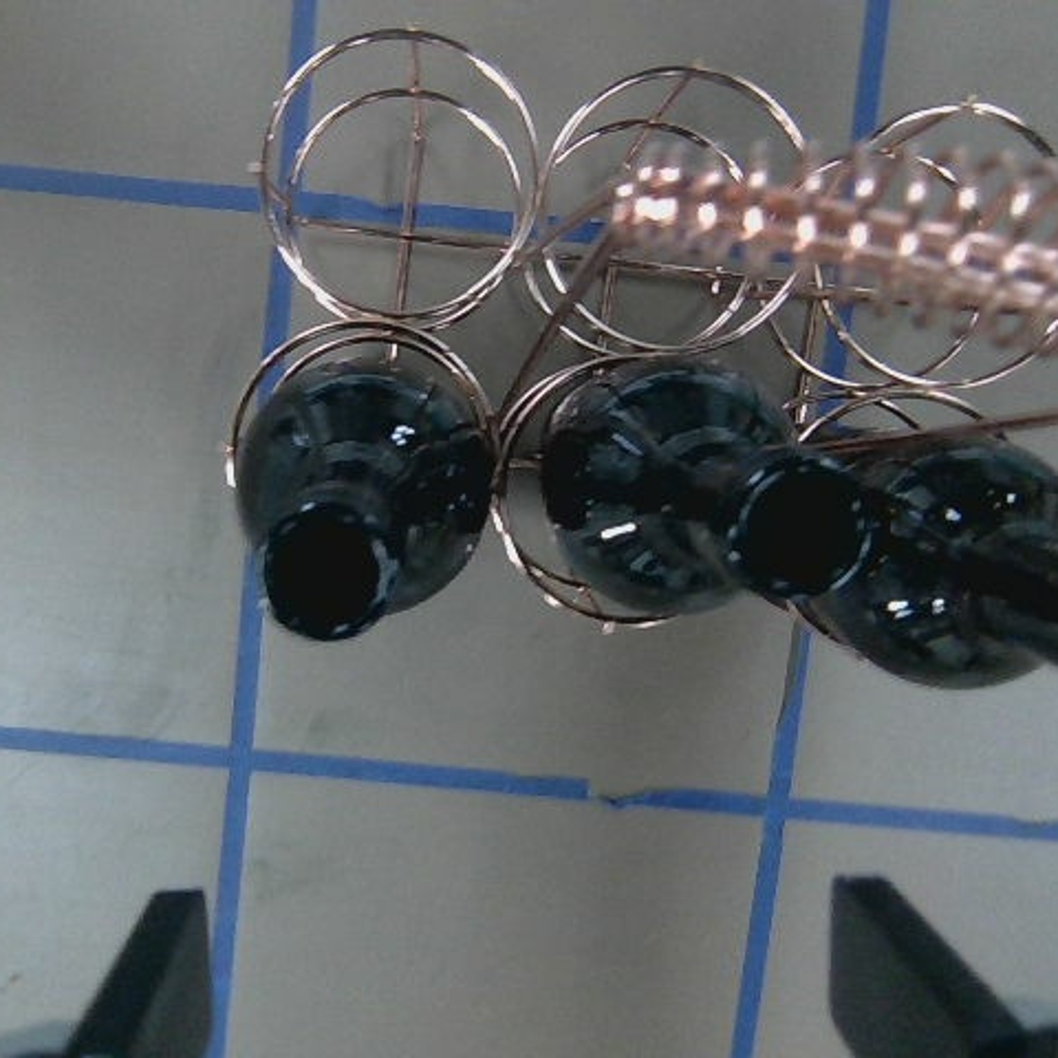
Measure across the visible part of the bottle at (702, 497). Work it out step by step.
Real span: about 6.5 cm
Edge pixels: (685, 364), (717, 605)
Span in pixels = sqrt((717 - 685)^2 + (605 - 364)^2) = 243 px
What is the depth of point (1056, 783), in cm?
45.1
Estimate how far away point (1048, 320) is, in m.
0.130
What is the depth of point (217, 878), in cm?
45.2
